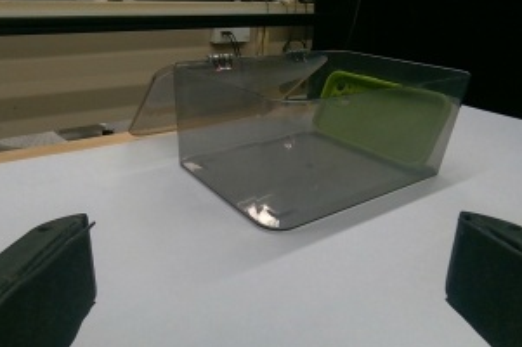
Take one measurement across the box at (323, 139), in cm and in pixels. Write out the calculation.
Physical size ~ 25.3 cm
Edges: (178, 146), (449, 134)
Size in pixels = sqrt((449 - 178)**2 + (146 - 134)**2) = 271 px
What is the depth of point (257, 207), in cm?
27.8
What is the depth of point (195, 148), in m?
0.342
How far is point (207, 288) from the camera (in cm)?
22.7
